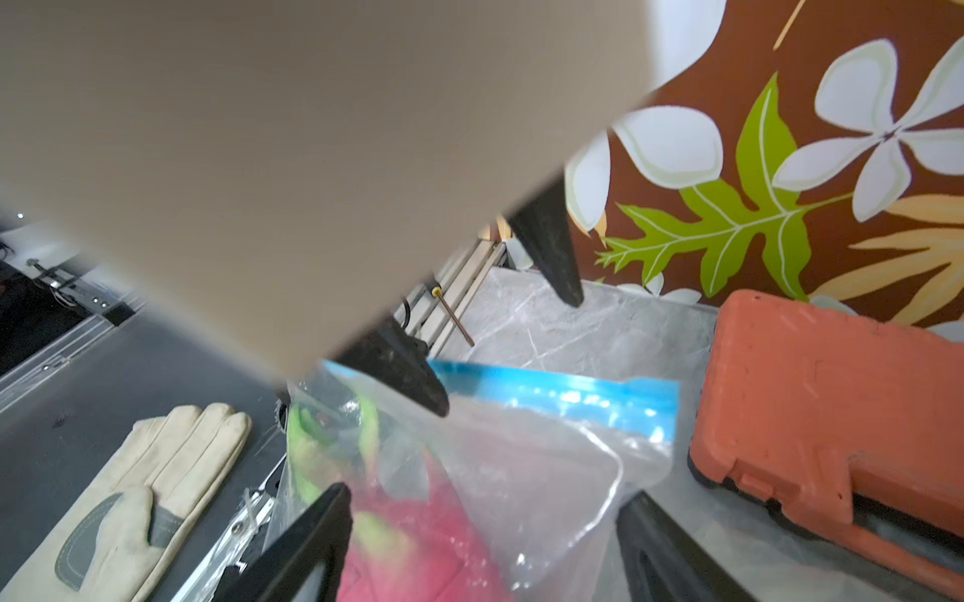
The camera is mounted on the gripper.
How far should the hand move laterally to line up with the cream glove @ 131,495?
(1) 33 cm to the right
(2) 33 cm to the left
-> 2
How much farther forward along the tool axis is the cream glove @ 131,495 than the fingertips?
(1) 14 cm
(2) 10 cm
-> 1
